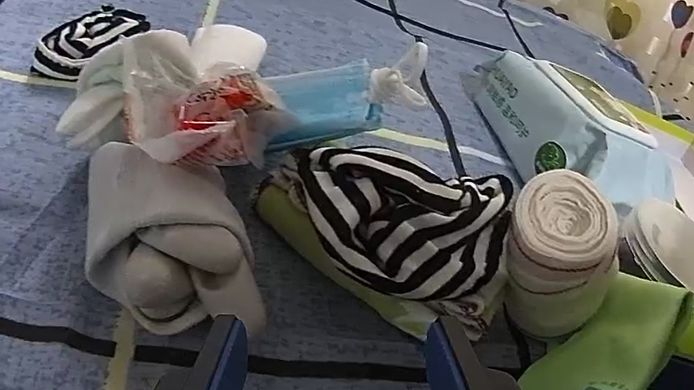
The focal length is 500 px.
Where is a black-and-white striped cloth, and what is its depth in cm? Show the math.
Position in the image: (405, 231)
Opposite edges: (307, 207), (504, 244)
Size in the image = √((504 − 307)² + (244 − 207)²) = 200 px
Actual size ≈ 7.5 cm
Depth = focal length × actual size ÷ size in the image = 500 × 7.5 ÷ 200 = 18.8 cm
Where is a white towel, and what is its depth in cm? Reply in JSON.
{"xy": [562, 245], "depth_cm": 16.6}
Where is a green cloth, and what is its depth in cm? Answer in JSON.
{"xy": [589, 381], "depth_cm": 16.1}
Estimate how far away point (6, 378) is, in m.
0.14
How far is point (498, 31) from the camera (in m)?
0.53
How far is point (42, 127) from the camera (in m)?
0.22
